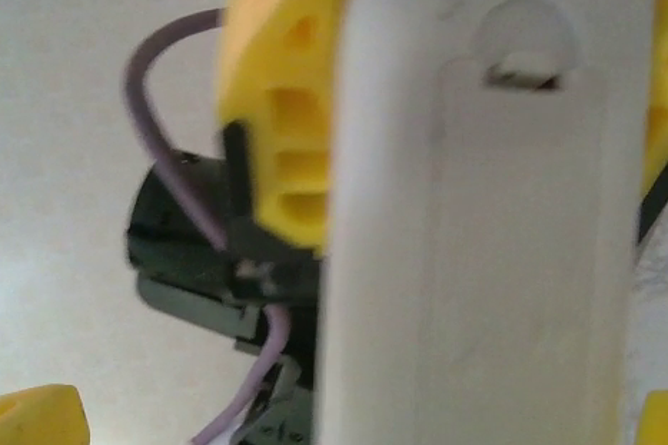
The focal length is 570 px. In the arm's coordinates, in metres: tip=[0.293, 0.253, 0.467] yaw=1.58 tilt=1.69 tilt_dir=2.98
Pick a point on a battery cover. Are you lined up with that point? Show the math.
Battery cover: pixel (517, 279)
Spot straight below the gripper: below the picture
Error right in the picture ≈ 0.035 m
Error up in the picture ≈ -0.010 m, after correcting for the viewing angle (in raw pixels, the point is above the landing spot)
Picture right, in the arm's axes = (cos(yaw), sin(yaw)) = (cos(1.58), sin(1.58)) = (-0.009, 1.000)
Picture up, in the arm's axes = (-sin(yaw), cos(yaw)) = (-1.000, -0.009)
Move = error right × picture right + error up × picture up = 0.035 × (-0.009, 1.000) + (-0.010) × (-1.000, -0.009) = (0.010, 0.035) m
Target = tip + move = (0.293, 0.253) + (0.010, 0.035) = (0.303, 0.288) m
Distance to move = √(0.010² + 0.035²) = 0.036 m
Lined up (within 0.02 m)? 0.036 ≥ 0.02, so no
